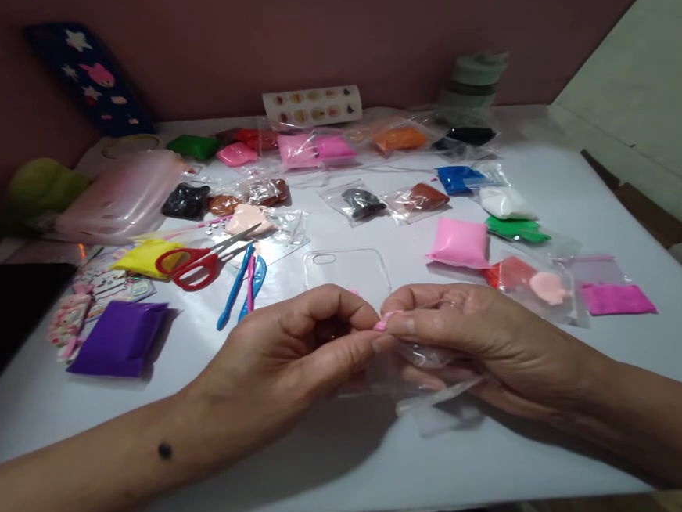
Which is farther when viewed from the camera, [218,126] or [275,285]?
[218,126]

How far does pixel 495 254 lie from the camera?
24.8 cm

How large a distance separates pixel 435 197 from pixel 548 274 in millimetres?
142

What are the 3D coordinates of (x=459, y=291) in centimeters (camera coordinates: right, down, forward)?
(7.2, 2.9, 15.2)

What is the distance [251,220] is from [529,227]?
0.29 metres

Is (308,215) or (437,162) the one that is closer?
(308,215)

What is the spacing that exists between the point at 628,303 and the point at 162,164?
51.4 cm

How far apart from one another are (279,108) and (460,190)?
0.30 m

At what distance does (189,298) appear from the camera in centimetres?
22.7

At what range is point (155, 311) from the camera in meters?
0.20

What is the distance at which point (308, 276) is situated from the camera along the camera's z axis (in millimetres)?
235

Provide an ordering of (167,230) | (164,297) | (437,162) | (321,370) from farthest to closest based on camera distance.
(437,162) > (167,230) > (164,297) > (321,370)

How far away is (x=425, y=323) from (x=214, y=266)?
0.657 ft

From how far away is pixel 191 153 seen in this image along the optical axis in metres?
0.33

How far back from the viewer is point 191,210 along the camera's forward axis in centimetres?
27.5

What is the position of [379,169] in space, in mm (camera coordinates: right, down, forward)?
(52, -157, 330)

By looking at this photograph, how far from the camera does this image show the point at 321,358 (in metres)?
0.12

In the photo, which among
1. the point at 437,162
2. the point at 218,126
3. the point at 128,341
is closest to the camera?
the point at 128,341

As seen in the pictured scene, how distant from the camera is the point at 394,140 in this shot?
12.83 inches

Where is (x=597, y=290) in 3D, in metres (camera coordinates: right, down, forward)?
(0.225, 0.039, 0.223)

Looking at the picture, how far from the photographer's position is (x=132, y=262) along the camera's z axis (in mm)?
230

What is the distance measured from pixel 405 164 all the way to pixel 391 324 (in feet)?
0.98

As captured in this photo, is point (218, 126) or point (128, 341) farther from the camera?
point (218, 126)
